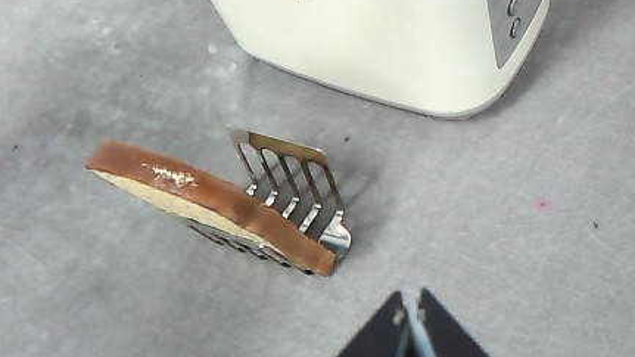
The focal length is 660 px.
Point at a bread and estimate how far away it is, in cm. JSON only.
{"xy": [181, 189], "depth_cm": 32.4}
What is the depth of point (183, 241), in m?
0.49
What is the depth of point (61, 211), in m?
0.53
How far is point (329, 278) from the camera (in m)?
0.45
